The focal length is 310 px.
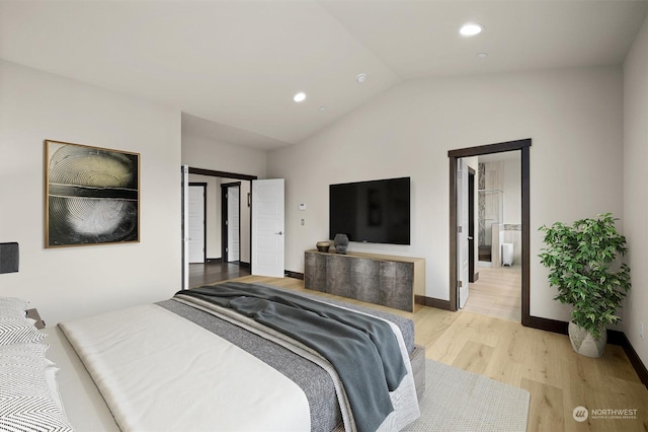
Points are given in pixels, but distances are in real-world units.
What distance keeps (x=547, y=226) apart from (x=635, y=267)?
2.71 feet

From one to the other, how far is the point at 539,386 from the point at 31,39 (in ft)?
16.1

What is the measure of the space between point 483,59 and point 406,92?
3.99 ft

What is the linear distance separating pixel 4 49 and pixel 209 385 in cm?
343

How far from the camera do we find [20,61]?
2787 mm

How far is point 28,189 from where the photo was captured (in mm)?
2867

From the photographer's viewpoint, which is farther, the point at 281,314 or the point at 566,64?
the point at 566,64

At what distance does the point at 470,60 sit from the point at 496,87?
0.54 meters

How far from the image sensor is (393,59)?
3639mm

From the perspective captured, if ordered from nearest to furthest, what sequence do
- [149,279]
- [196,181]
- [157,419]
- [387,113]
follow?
[157,419] < [149,279] < [387,113] < [196,181]

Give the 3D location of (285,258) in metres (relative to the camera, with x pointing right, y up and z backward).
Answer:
(-0.77, -0.83, -6.02)

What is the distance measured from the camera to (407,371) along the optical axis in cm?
174

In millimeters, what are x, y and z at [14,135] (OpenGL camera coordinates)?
(-2830, 736, -2791)

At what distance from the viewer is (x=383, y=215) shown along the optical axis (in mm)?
4535

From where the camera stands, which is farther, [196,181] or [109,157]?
[196,181]

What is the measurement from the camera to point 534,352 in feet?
9.09

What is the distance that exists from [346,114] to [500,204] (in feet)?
16.0

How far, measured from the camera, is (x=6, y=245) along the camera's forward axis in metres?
1.57

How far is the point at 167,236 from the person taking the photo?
3855 millimetres

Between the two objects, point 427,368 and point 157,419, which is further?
point 427,368

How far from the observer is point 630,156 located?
2.64 meters

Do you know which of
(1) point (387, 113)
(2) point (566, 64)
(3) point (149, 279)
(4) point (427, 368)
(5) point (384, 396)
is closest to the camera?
(5) point (384, 396)

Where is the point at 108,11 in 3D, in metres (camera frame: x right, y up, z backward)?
(-1.73, 1.64, -2.45)
